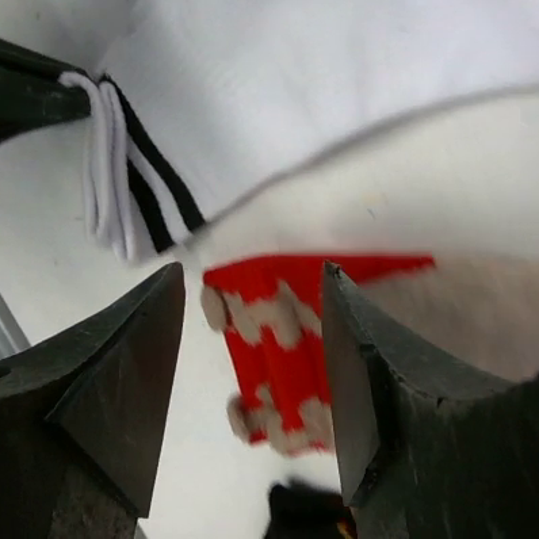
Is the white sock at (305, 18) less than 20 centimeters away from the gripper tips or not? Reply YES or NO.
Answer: YES
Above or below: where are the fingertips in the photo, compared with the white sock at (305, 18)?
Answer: below
